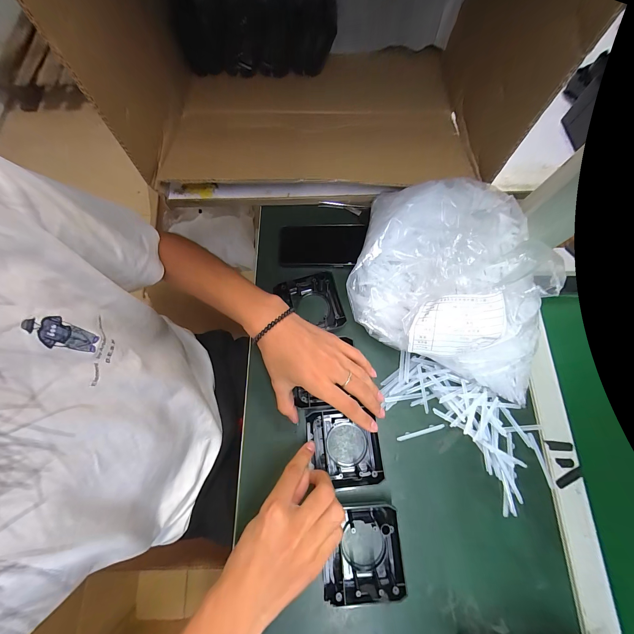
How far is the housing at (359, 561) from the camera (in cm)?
31.1
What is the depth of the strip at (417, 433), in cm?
36.4
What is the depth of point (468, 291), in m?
0.28
